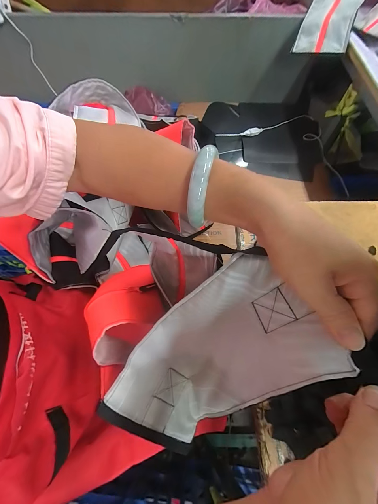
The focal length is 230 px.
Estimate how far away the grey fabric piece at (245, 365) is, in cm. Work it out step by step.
Edges: (122, 428), (290, 288)
Actual span ≈ 22.4 cm
Span in the image = √((290 - 122)² + (428 - 288)²) = 219 px
Distance = focal length · actual span / span in the image = 230 · 22.4 / 219 = 23.5 cm
